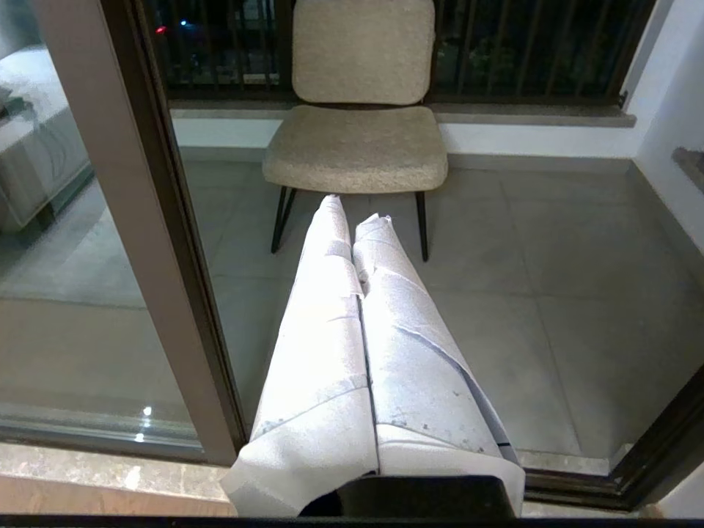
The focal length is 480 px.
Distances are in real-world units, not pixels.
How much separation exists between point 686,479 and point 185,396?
985mm

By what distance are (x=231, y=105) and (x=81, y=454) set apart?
1550 mm

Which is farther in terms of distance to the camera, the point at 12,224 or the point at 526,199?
the point at 526,199

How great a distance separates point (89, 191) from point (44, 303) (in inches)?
12.98

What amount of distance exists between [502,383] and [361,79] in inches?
47.23

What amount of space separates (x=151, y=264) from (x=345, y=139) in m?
1.129

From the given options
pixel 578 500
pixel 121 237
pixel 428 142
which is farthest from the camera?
pixel 428 142

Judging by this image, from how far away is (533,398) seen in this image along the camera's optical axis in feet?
4.364

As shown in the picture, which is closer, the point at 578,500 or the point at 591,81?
the point at 578,500

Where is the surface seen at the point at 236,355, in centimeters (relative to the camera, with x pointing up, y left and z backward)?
(-28.3, 36.1, -143.3)

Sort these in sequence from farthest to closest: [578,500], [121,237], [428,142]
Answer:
[428,142] > [578,500] > [121,237]

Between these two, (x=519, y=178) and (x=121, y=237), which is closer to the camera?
(x=121, y=237)

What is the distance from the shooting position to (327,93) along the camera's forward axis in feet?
6.067

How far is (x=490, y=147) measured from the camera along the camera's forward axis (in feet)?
7.115

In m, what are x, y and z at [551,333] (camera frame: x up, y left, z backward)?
(-0.213, -0.602, -1.502)

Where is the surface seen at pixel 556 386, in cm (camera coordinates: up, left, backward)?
(-34.0, -56.1, -136.1)

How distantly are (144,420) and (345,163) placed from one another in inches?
37.89

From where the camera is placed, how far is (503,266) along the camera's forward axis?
1.724m

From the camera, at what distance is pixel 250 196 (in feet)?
6.720

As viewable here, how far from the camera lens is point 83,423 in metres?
1.078

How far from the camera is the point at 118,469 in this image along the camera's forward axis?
1090 mm

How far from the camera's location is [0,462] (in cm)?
107.9

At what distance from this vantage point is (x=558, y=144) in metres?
2.134
